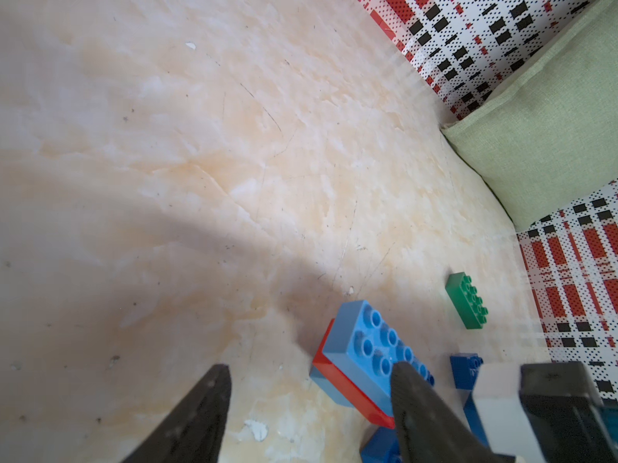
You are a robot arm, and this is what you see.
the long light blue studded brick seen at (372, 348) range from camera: 0.142m
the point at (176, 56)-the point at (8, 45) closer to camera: the point at (8, 45)
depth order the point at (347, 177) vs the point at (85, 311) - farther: the point at (347, 177)
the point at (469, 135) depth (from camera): 0.488m
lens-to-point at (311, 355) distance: 0.186m
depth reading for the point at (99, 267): 0.125m
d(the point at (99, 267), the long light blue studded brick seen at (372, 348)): 0.143m
